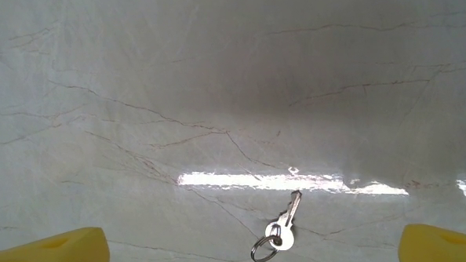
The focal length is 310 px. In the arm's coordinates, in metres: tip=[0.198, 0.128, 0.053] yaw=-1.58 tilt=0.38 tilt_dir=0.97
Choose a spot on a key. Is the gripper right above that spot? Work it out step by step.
Key: at (285, 222)
Where the gripper would land: (284, 181)
Error right in the image: about 0.000 m
Error up in the image: about -0.019 m
Image right, in the arm's axes = (cos(yaw), sin(yaw)) = (cos(-1.58), sin(-1.58)) = (-0.009, -1.000)
Image up, in the arm's axes = (-sin(yaw), cos(yaw)) = (1.000, -0.009)
Move = error right * image right + error up * image up = 0.000 * (-0.009, -1.000) + (-0.019) * (1.000, -0.009) = (-0.019, 0.000) m
Target = tip + move = (0.198, 0.128) + (-0.019, 0.000) = (0.179, 0.128) m
Length of the move = sqrt((-0.019)^2 + 0.000^2) = 0.019 m
Lined up (within 0.02 m)? 0.019 < 0.02, so yes
